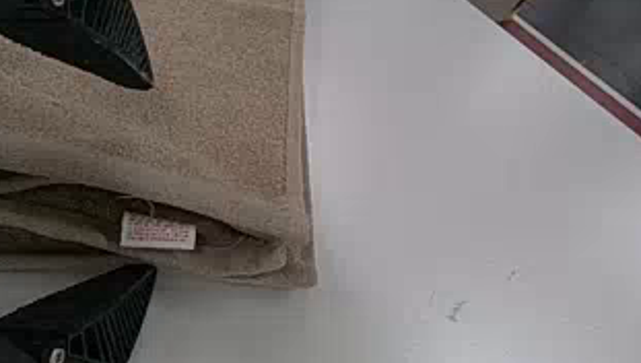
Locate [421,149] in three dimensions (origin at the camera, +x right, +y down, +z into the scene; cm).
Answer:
(6.9, -2.2, 30.5)

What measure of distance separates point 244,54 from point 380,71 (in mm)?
118

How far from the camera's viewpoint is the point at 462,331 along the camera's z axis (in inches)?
8.76

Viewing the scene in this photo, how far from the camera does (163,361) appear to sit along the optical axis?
0.561 ft

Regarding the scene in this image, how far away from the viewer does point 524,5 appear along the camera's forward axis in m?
3.150

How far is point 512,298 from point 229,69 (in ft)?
0.696

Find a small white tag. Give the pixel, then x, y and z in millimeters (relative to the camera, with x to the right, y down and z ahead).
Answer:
(157,232), at (-67, 21, 185)

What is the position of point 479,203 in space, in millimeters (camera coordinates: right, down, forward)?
(102, 14, 289)

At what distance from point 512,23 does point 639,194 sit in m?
2.839

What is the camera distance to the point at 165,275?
7.62 inches

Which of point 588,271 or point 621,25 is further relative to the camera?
point 621,25

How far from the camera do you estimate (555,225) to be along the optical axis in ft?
0.975

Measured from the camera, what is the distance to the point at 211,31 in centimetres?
29.6

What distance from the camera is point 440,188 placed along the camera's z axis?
286 mm

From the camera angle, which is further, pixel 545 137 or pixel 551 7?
pixel 551 7

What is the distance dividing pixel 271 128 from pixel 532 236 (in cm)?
17.8

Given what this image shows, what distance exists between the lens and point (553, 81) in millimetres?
441

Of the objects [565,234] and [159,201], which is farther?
[565,234]
